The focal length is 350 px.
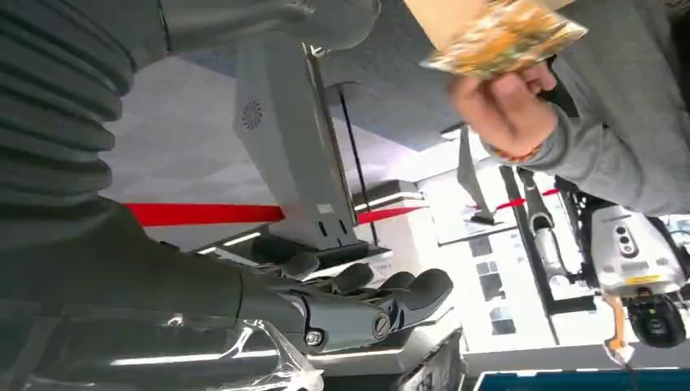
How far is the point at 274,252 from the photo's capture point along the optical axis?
0.99 m

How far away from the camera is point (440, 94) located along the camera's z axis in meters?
2.63

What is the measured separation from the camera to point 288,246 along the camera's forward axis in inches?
39.42

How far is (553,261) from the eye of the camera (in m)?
1.64

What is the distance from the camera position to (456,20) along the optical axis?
18.49 inches
